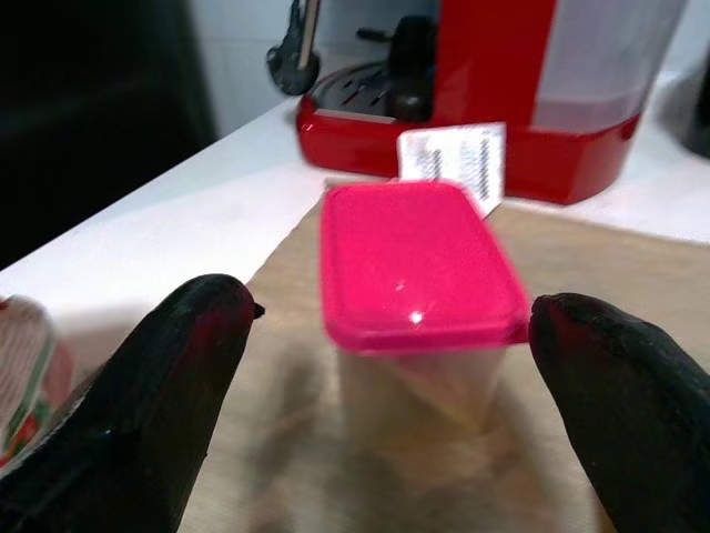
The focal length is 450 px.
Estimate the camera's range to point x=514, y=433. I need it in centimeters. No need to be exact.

The camera is 16 centimeters from point x=514, y=433.

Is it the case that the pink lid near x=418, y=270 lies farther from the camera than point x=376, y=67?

No

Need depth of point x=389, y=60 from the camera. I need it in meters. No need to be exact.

Maybe 0.43 meters.

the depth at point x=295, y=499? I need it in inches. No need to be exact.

5 inches or so.

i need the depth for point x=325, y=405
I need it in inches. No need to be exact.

6 inches from the camera.

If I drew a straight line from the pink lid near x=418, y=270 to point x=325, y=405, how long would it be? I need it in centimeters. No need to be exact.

Looks like 7 centimeters.

